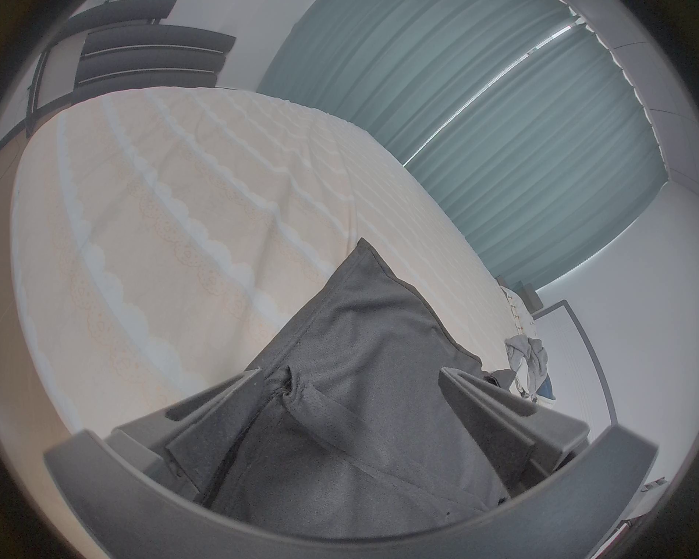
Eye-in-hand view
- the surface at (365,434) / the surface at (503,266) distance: 200.6cm
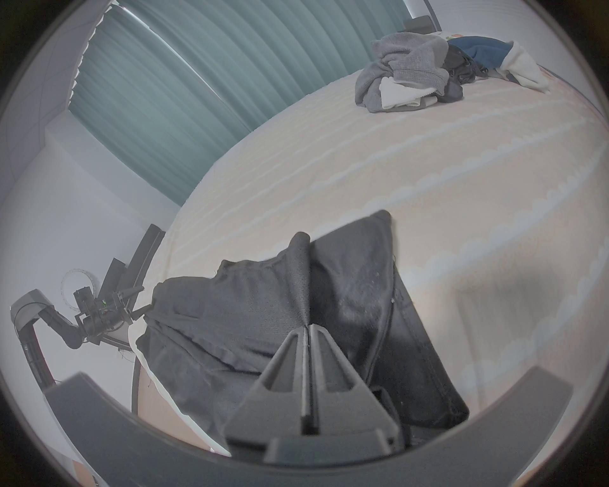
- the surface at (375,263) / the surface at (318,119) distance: 44.7cm
